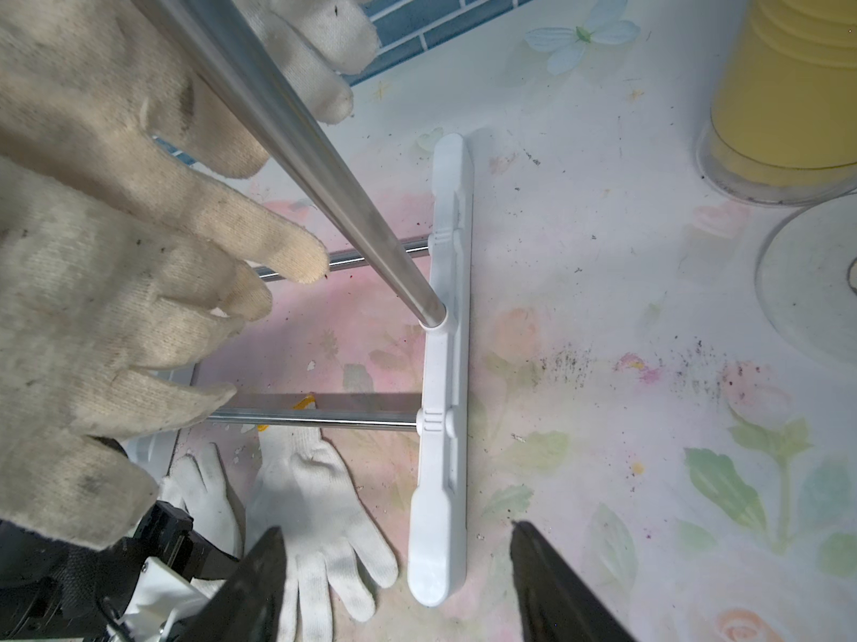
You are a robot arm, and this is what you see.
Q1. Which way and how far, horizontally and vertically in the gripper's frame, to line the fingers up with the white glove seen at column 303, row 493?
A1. 8.3 centimeters left / 19.5 centimeters down.

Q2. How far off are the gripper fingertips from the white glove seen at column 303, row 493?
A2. 27.9 centimeters.

